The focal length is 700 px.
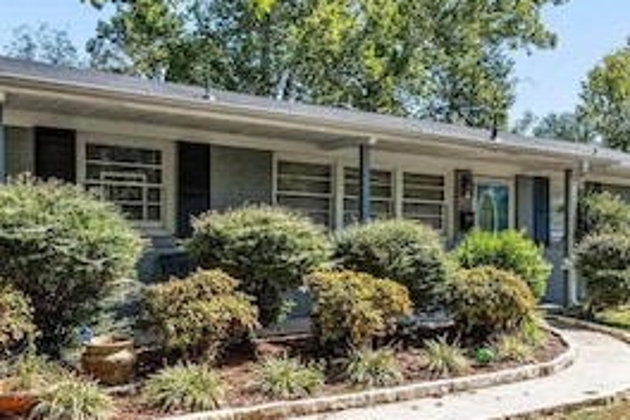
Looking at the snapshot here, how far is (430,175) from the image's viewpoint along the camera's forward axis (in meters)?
12.7

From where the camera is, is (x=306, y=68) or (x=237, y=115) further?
(x=306, y=68)

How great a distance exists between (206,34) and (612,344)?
1788 centimetres

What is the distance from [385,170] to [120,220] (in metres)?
6.07

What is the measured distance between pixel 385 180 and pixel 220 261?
532cm

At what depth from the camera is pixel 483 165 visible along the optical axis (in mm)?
12986

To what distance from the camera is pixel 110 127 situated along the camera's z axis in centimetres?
956

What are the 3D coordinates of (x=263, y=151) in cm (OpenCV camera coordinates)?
(-69, -84, 1085)

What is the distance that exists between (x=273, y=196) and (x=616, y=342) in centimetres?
551

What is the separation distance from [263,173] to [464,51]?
15.6 meters

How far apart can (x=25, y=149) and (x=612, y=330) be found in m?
8.34

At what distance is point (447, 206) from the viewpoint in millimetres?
12805

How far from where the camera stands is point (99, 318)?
697 centimetres

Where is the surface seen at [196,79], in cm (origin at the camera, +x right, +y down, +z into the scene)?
(-355, -407, 2370)

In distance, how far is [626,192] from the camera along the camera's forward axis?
1561cm

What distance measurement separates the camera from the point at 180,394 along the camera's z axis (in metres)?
5.70

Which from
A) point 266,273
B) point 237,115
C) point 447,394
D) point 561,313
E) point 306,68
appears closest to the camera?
point 447,394

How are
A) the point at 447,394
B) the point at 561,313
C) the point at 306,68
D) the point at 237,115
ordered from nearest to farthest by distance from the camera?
the point at 447,394 → the point at 237,115 → the point at 561,313 → the point at 306,68

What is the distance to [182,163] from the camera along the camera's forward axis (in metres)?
10.2

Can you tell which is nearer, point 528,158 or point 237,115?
point 237,115

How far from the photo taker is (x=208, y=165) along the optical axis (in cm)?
1036

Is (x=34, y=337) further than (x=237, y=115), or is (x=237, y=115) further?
(x=237, y=115)

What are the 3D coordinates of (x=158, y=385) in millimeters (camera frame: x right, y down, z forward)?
(-1214, 1431, 5846)
